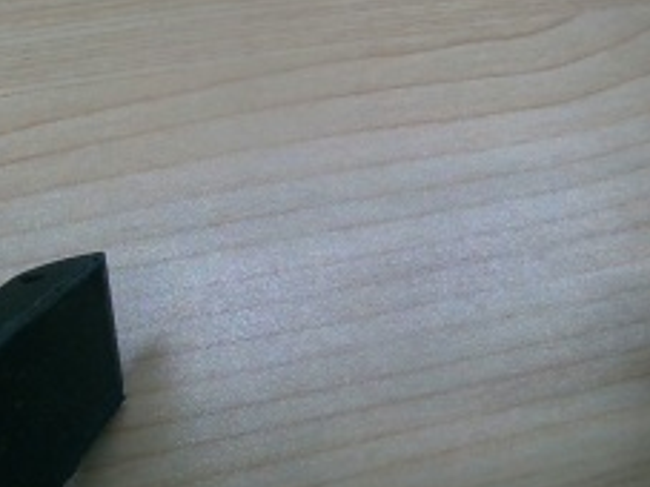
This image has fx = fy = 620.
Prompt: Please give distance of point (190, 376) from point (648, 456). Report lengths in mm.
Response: Roughly 85 mm in a straight line.

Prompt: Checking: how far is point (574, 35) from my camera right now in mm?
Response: About 149 mm from the camera.

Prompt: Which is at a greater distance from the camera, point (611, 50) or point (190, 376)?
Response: It's point (611, 50).

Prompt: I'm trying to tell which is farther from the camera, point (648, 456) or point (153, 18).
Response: Point (153, 18) sits farther back.

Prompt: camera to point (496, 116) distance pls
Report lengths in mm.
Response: Depth: 139 mm.

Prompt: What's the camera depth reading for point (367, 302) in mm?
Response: Point (367, 302) sits about 122 mm away.

